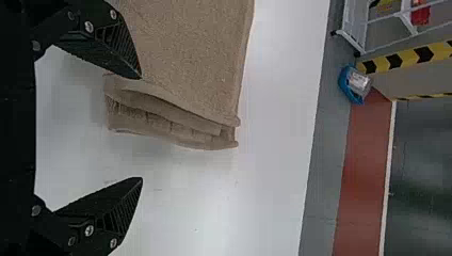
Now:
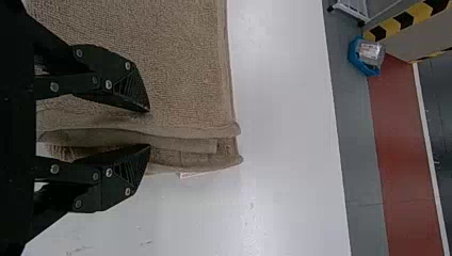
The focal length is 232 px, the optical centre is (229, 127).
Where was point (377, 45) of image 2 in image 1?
[366, 77]
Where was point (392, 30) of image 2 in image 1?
[382, 67]
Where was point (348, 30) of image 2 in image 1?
[344, 57]
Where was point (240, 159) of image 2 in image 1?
[235, 144]
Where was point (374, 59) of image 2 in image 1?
[361, 89]
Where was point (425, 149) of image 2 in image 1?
[384, 180]
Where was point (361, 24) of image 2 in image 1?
[357, 54]
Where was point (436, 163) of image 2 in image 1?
[390, 195]
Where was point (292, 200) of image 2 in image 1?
[266, 187]
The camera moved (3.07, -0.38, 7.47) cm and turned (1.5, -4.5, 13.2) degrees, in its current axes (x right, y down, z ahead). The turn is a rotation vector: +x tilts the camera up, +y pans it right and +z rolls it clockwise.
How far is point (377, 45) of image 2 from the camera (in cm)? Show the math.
Same point in image 1: (366, 77)
Lens distortion: small
Corrected for the turn = (366, 77) rotated by (-1.5, 4.5, -13.2) degrees = (375, 48)
Disparity in y = 48 - 45 = 3 px, too small to triangulate
Estimated depth: about 178.9 cm
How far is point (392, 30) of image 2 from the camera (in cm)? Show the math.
Same point in image 1: (382, 67)
Lens distortion: small
Corrected for the turn = (382, 67) rotated by (-1.5, 4.5, -13.2) degrees = (390, 33)
Disparity in y = 33 - 30 = 3 px, too small to triangulate
Estimated depth: about 183.1 cm
